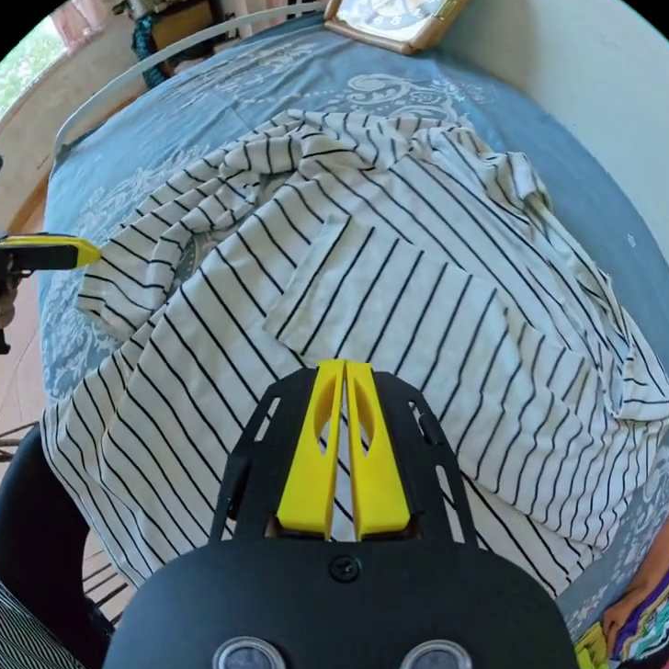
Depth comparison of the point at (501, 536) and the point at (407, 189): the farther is the point at (407, 189).
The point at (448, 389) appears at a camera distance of nine inches.
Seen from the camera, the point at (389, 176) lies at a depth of twelve inches.
